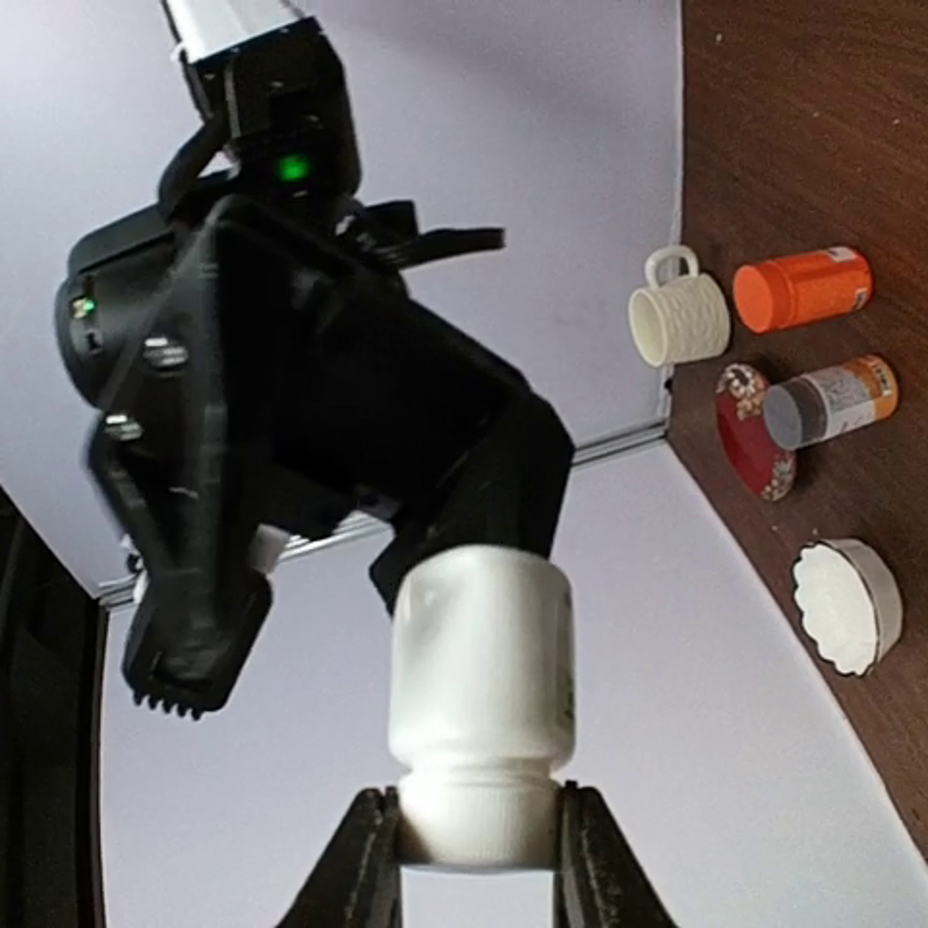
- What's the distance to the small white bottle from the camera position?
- 8.8 cm.
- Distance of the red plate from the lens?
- 67.6 cm.
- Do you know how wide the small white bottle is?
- 2.8 cm.
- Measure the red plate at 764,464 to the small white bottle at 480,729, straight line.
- 67.5 cm.
